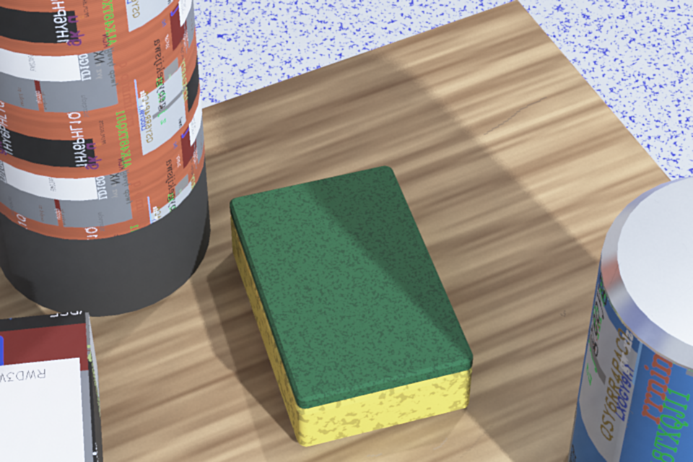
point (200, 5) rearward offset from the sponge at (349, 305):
155 cm
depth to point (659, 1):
216 cm
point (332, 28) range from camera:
213 cm
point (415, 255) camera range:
62 cm
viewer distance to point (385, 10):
215 cm
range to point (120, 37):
54 cm
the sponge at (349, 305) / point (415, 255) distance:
3 cm
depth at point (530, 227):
66 cm
